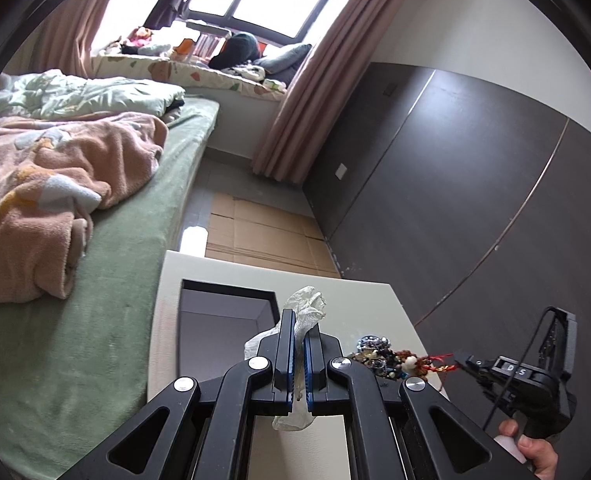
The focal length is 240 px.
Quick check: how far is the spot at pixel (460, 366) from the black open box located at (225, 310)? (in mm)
288mm
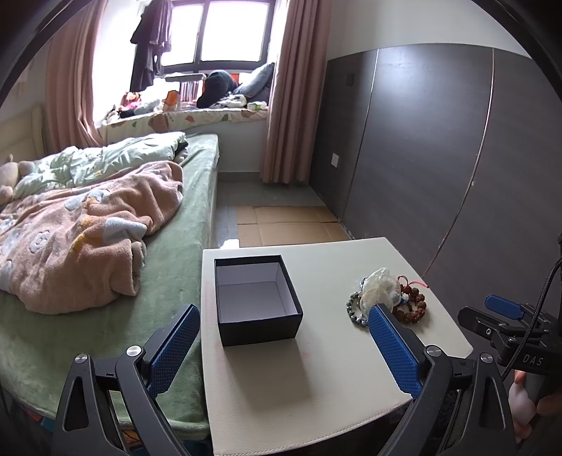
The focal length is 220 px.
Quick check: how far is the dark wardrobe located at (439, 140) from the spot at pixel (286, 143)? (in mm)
1184mm
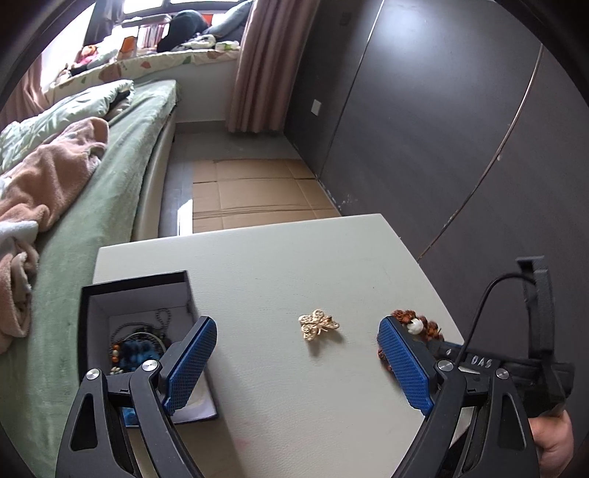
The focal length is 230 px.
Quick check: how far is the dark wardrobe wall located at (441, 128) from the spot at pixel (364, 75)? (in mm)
472mm
